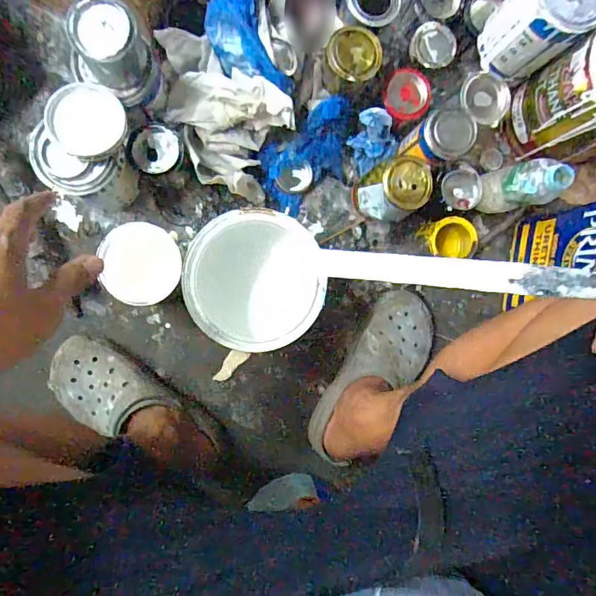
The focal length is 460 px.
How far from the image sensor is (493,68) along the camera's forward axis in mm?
670

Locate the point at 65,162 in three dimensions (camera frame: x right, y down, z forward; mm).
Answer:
(-287, -167, 569)

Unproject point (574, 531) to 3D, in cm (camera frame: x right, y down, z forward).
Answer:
(20.1, 16.9, 33.5)

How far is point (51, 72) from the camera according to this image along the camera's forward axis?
0.71 meters

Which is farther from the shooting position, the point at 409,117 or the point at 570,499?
the point at 409,117

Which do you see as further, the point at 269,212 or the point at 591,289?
the point at 269,212

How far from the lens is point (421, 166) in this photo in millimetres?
627

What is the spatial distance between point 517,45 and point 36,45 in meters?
0.69

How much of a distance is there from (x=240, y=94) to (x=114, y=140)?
176mm

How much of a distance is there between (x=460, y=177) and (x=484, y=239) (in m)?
0.15

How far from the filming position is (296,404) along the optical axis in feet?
2.40

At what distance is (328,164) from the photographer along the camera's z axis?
699 millimetres

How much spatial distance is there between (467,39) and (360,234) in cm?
34.1

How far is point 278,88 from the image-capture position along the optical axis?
0.61 metres

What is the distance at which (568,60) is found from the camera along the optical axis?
0.61 m

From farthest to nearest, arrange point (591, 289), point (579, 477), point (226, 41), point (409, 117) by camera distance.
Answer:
point (409, 117) > point (226, 41) > point (579, 477) > point (591, 289)

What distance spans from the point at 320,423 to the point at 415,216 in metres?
0.35

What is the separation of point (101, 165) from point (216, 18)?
0.24 metres

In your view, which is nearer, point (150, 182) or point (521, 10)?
point (521, 10)

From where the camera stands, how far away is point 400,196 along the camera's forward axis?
0.63 meters

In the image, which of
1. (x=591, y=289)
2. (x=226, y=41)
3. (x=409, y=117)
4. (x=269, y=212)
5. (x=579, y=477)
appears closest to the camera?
(x=591, y=289)

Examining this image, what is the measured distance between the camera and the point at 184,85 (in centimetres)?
65.2

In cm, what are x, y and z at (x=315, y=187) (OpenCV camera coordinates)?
(2.8, -17.5, 73.3)
